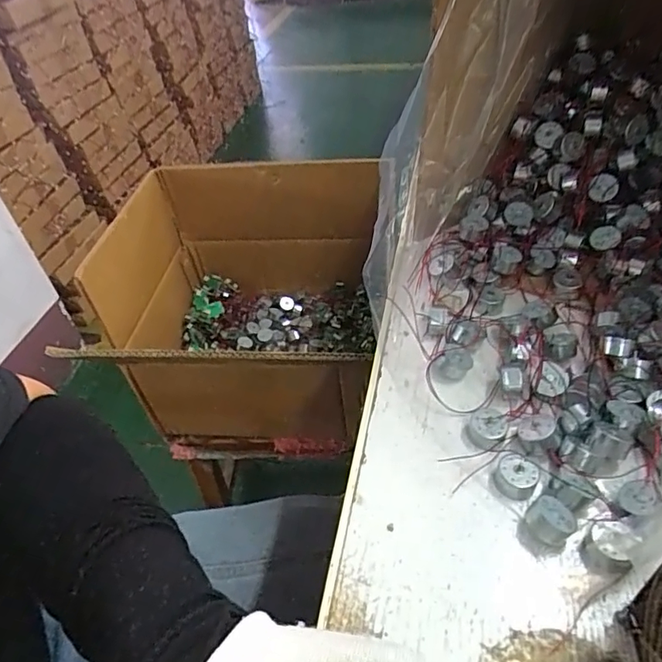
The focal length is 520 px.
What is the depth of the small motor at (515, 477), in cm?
30.8
